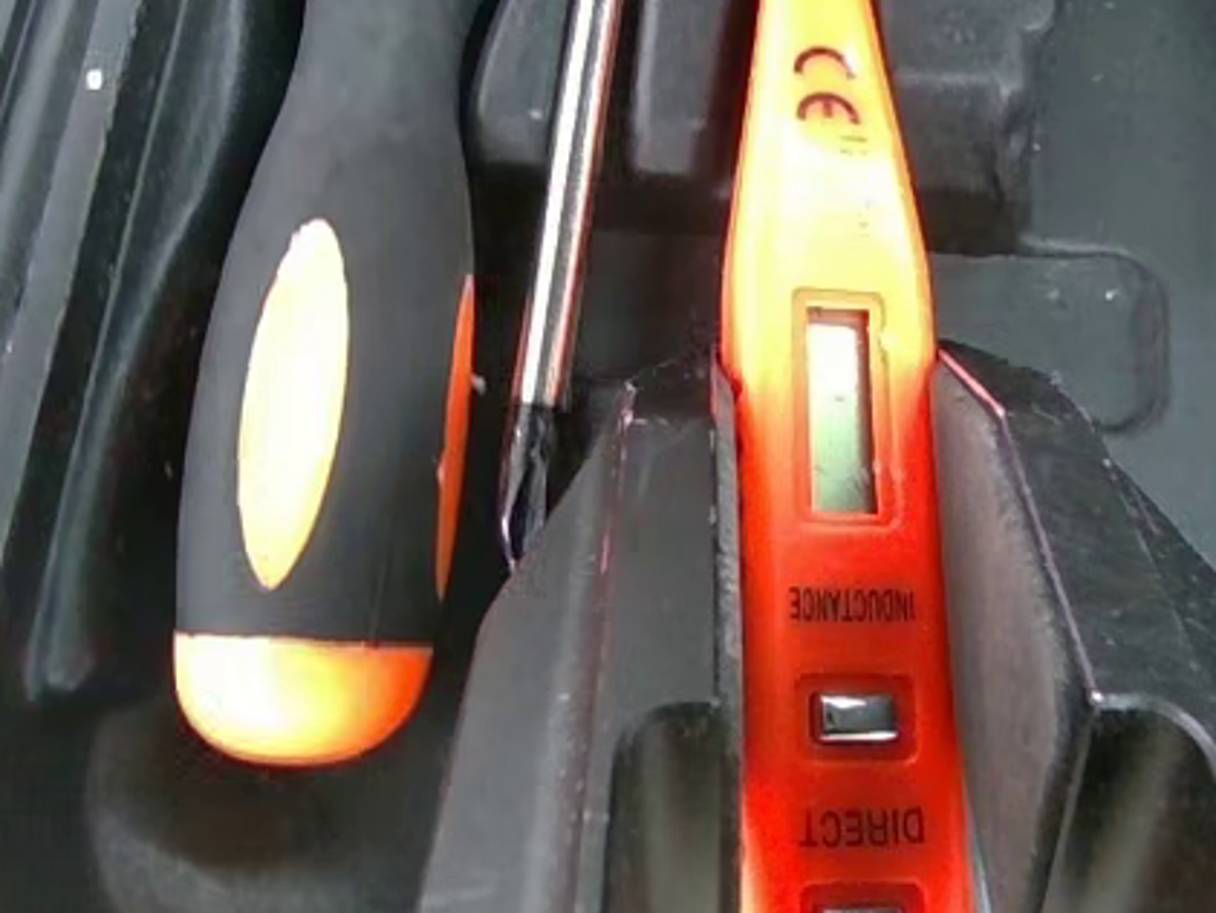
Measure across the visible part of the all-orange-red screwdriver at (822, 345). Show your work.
Physical span ≈ 1.7 cm
Edge pixels: (723, 348), (933, 342)
Apparent span = √((933 − 723)² + (348 − 342)²) = 210 px
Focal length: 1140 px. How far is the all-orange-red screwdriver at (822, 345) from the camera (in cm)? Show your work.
Depth = focal length × physical span / apparent span = 1140 × 1.7 / 210 = 9.2 cm
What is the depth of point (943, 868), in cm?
7.9
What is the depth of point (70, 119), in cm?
9.9
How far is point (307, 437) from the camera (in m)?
0.093
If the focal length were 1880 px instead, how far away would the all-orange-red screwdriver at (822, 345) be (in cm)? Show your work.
Depth = focal length × physical span / apparent span = 1880 × 1.7 / 210 = 15.2 cm
